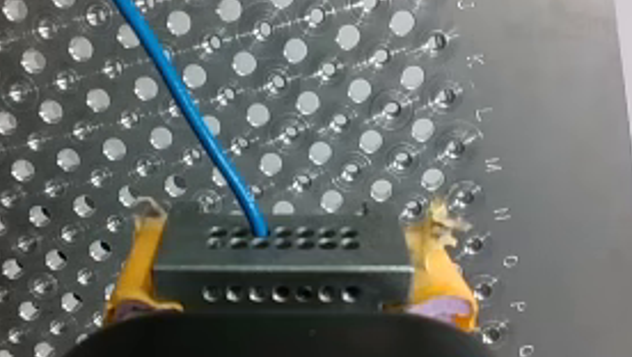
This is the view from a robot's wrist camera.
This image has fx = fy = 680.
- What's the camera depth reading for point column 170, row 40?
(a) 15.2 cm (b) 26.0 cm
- b
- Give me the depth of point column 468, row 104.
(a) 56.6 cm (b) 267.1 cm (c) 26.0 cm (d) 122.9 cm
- c
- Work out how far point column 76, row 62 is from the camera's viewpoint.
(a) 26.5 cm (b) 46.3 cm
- a
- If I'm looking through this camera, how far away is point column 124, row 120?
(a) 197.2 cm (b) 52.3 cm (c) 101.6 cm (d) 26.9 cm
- d
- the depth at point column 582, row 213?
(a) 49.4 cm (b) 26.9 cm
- b
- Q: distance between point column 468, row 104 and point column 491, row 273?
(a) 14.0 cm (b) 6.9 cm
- b
